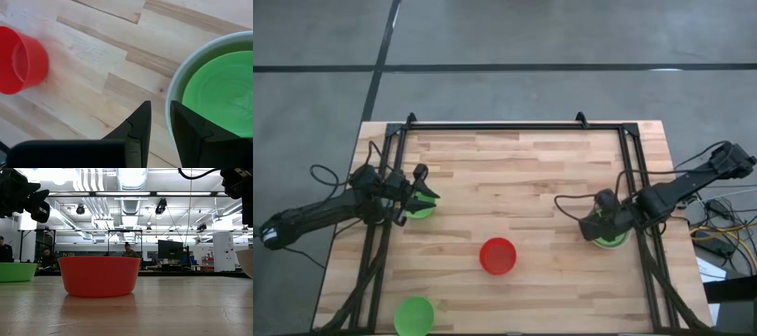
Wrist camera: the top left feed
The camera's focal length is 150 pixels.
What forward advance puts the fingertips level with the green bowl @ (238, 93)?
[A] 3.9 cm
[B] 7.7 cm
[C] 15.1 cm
B
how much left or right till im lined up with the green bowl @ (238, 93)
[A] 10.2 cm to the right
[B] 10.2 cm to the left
A
